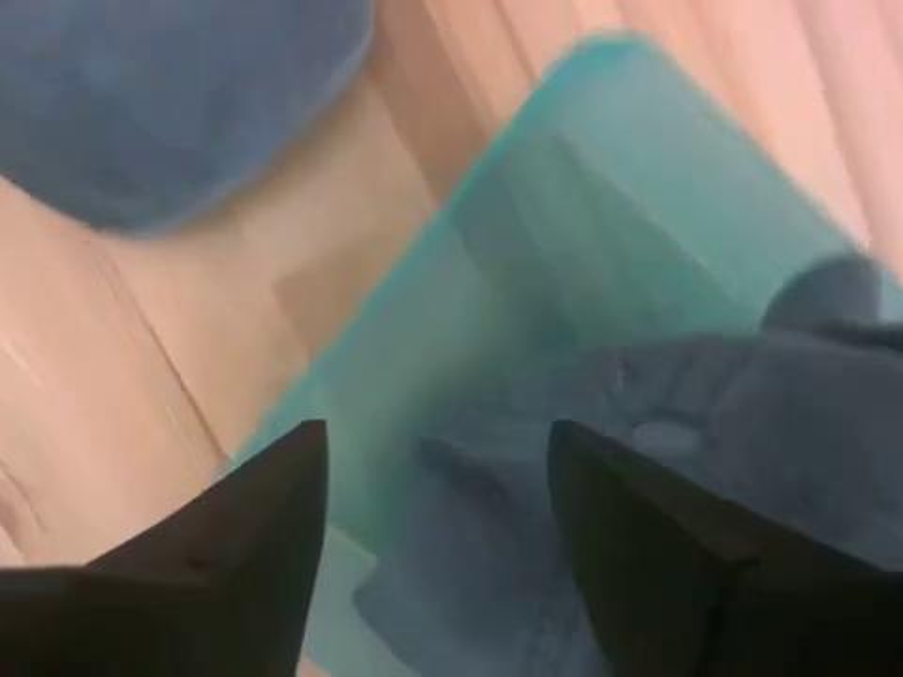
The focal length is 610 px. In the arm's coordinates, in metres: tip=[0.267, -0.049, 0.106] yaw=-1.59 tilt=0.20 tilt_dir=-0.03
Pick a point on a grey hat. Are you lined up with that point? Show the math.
Grey hat: at (749, 452)
Spot straight below the gripper: (417, 340)
Offset right in the image ≈ 0.066 m
Offset up in the image ≈ -0.008 m
Image right, in the arm's axes = (cos(yaw), sin(yaw)) = (cos(-1.59), sin(-1.59)) = (-0.019, -1.000)
Image up, in the arm's axes = (-sin(yaw), cos(yaw)) = (1.000, -0.019)
Move = offset right × image right + offset up × image up = 0.066 × (-0.019, -1.000) + (-0.008) × (1.000, -0.019) = (-0.009, -0.066) m
Goal = tip + move = (0.267, -0.049) + (-0.009, -0.066) = (0.258, -0.115) m
Distance to move = √((-0.009)² + (-0.066)²) = 0.067 m
Lined up (within 0.02 m)? 0.067 ≥ 0.02, so no
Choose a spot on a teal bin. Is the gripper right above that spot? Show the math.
Teal bin: at (544, 245)
Spot straight below the gripper: (417, 340)
Offset right in the image ≈ 0.046 m
Offset up in the image ≈ 0.035 m
Image right, in the arm's axes = (cos(yaw), sin(yaw)) = (cos(-1.59), sin(-1.59)) = (-0.019, -1.000)
Image up, in the arm's axes = (-sin(yaw), cos(yaw)) = (1.000, -0.019)
Move = offset right × image right + offset up × image up = 0.046 × (-0.019, -1.000) + 0.035 × (1.000, -0.019) = (0.034, -0.047) m
Goal = tip + move = (0.267, -0.049) + (0.034, -0.047) = (0.301, -0.096) m
Distance to move = √(0.034² + (-0.047)²) = 0.058 m
Lined up (within 0.02 m)? 0.058 ≥ 0.02, so no
